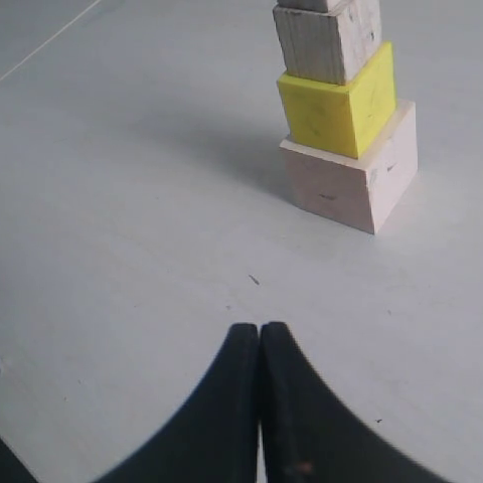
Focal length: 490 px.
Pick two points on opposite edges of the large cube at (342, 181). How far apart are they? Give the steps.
Real size ≈ 11.0 cm
Edge pixels: (295, 198), (417, 156)
Size in the image = sqrt((417 - 295)^2 + (198 - 156)^2) = 129 px
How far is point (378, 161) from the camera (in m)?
0.367
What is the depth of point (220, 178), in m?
0.516
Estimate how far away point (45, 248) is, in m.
0.526
